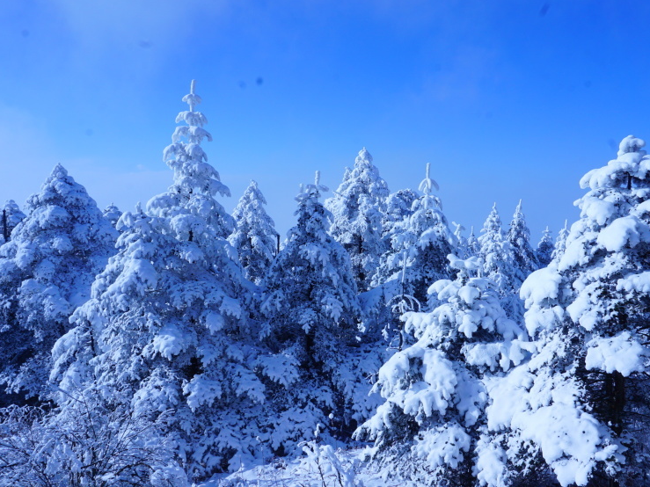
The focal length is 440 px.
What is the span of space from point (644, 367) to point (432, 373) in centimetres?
403

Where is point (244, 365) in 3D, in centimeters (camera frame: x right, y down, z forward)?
(-286, 443, 1607)

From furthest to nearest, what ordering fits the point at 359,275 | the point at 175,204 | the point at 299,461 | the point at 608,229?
the point at 359,275 → the point at 175,204 → the point at 299,461 → the point at 608,229

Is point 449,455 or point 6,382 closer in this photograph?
point 449,455

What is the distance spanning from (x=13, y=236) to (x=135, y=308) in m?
11.3

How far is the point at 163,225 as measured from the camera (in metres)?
15.4

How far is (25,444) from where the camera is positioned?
9826mm

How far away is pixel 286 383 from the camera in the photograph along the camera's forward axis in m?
15.3

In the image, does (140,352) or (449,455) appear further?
(140,352)

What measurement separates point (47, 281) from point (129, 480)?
14128 mm

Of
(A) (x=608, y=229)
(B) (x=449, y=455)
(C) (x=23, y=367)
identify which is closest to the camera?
(A) (x=608, y=229)

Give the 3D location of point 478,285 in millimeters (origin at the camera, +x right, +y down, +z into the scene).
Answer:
(3690, 1007, 10216)

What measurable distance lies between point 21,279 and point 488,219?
2961cm

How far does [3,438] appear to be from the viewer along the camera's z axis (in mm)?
10191

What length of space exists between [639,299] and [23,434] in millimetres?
12913

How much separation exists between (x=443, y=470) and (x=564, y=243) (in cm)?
558

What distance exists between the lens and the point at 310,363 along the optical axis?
17.6 m

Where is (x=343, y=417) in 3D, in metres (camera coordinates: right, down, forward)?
(0.75, 6.82, 16.99)

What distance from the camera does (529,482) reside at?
8744 millimetres

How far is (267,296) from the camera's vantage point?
17090 millimetres

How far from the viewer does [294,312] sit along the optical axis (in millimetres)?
16945

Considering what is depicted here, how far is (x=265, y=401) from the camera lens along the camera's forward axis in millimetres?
15736
